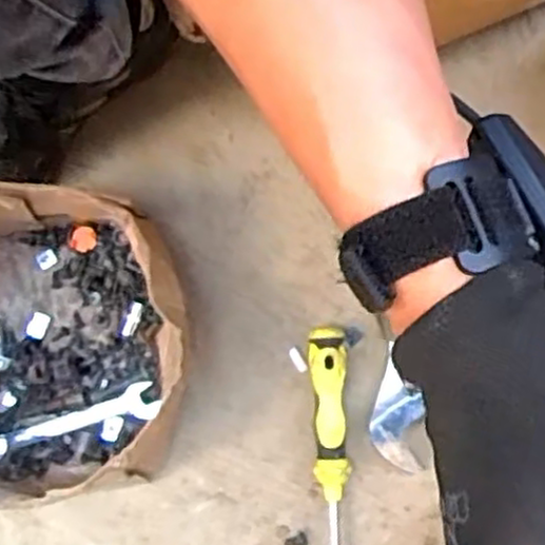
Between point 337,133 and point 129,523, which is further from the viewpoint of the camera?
point 129,523

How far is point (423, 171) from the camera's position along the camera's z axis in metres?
0.235

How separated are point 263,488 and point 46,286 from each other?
8.81 inches

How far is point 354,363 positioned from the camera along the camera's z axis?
1.942 ft

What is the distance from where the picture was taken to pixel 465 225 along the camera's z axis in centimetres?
23.0

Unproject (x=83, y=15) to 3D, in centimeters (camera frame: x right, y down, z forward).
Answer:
(-11.5, -15.7, 47.4)

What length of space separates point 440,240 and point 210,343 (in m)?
0.382

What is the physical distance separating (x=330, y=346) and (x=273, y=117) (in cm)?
32.7

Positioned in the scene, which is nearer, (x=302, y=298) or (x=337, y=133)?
(x=337, y=133)

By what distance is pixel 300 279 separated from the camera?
604mm

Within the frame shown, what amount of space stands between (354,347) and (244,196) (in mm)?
148

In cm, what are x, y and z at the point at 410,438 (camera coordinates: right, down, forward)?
(10.3, 12.2, 57.4)

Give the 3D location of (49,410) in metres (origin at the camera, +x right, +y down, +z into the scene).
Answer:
(-0.162, 0.100, 0.580)

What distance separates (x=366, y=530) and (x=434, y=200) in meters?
0.404

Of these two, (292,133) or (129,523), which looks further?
(129,523)

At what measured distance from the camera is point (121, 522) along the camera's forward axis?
581 millimetres

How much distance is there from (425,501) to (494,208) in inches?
15.69

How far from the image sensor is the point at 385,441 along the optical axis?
1.866ft

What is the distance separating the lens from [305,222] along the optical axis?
0.611 m

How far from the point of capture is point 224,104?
0.618 m

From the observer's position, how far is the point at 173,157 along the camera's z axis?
0.619 metres
